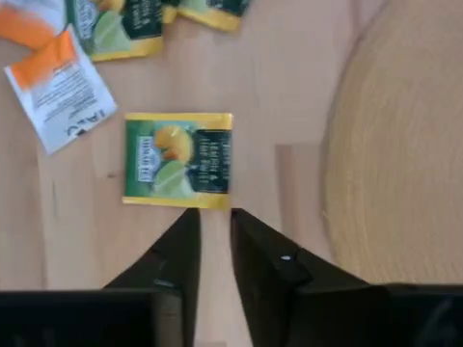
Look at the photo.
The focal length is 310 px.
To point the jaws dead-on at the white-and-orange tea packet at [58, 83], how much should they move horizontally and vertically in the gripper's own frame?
11.1 centimeters left, 3.6 centimeters up

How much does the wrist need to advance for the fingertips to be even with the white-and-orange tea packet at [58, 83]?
14.8 centimeters

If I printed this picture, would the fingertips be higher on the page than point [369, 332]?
yes

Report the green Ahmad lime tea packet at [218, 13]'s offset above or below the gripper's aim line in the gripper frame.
8.2 centimeters up

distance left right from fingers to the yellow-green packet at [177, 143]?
2.0 centimeters left

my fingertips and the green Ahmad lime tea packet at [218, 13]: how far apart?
16.6 centimeters

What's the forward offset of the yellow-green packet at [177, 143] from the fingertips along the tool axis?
11.6 centimeters

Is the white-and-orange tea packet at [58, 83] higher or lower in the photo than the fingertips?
higher

